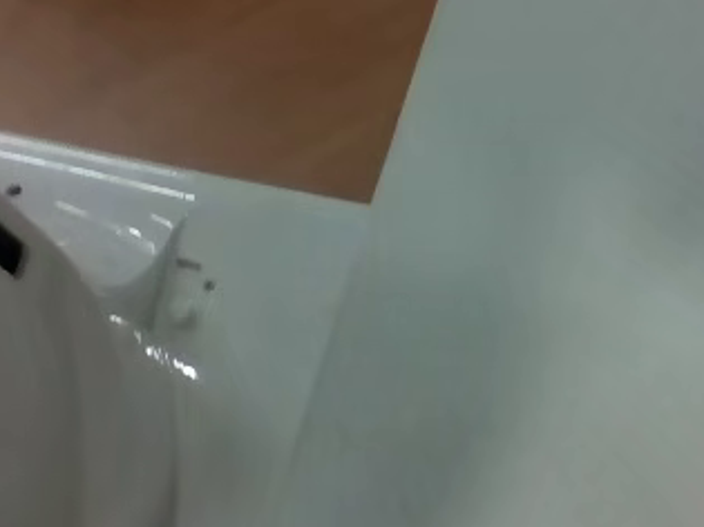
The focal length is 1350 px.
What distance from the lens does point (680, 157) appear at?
0.814ft

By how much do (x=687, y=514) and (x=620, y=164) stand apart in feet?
0.22

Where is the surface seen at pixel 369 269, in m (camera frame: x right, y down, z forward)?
(0.003, 0.001, 0.252)

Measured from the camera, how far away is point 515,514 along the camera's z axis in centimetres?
23.3

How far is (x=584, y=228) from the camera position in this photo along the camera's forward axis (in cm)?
24.7

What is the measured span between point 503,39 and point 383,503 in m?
0.09

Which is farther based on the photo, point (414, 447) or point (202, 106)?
point (202, 106)

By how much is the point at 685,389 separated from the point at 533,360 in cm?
2.7

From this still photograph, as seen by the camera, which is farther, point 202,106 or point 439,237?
point 202,106

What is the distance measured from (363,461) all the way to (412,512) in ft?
0.04

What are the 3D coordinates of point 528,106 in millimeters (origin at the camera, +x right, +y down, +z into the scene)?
(33, -30, 256)

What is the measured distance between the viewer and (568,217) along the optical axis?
0.815ft

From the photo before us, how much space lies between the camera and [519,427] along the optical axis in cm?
23.8

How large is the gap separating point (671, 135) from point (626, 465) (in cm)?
6.3

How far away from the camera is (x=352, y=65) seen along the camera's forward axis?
34.43 inches

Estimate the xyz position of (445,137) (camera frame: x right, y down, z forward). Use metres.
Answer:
(0.018, -0.024, 0.257)

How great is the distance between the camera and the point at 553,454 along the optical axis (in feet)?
0.77

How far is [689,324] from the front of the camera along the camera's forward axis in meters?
0.24

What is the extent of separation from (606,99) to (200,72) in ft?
2.16

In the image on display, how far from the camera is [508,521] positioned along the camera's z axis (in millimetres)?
233
